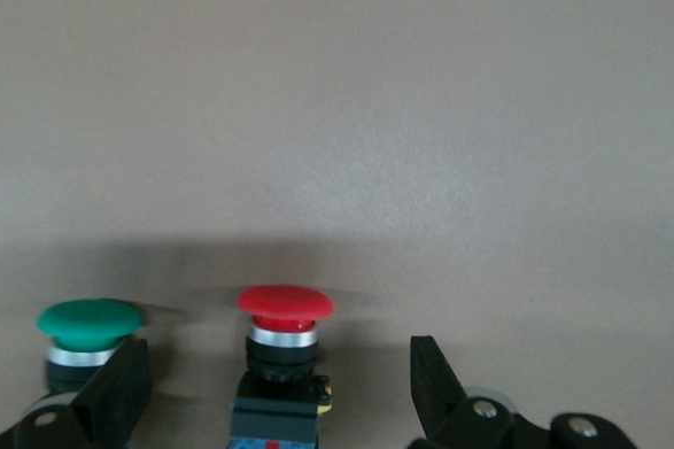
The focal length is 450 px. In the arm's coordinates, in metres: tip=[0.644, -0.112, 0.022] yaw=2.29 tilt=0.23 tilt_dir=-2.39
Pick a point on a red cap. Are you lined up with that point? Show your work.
Red cap: pixel (281, 308)
Where the gripper would land: (281, 338)
Offset right in the image ≈ 0.000 m
Offset up in the image ≈ 0.012 m
Image right, in the arm's axes = (cos(yaw), sin(yaw)) = (cos(2.29), sin(2.29)) = (-0.659, 0.752)
Image up, in the arm's axes = (-sin(yaw), cos(yaw)) = (-0.752, -0.659)
Move = offset right × image right + offset up × image up = 0.000 × (-0.659, 0.752) + 0.012 × (-0.752, -0.659) = (-0.009, -0.008) m
New position = tip + move = (0.644, -0.112) + (-0.009, -0.008) = (0.635, -0.120) m
Distance to move = √((-0.009)² + (-0.008)²) = 0.012 m
Lined up (within 0.02 m)? 0.012 < 0.02, so yes
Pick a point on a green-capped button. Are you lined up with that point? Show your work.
Green-capped button: pixel (83, 325)
Where the gripper would land: (281, 338)
Offset right in the image ≈ -0.078 m
Offset up in the image ≈ 0.006 m
Image right, in the arm's axes = (cos(yaw), sin(yaw)) = (cos(2.29), sin(2.29)) = (-0.659, 0.752)
Image up, in the arm's axes = (-sin(yaw), cos(yaw)) = (-0.752, -0.659)
Move = offset right × image right + offset up × image up = -0.078 × (-0.659, 0.752) + 0.006 × (-0.752, -0.659) = (0.047, -0.063) m
New position = tip + move = (0.644, -0.112) + (0.047, -0.063) = (0.691, -0.175) m
Distance to move = √(0.047² + (-0.063)²) = 0.079 m
Lined up (within 0.02 m)? 0.079 ≥ 0.02, so no
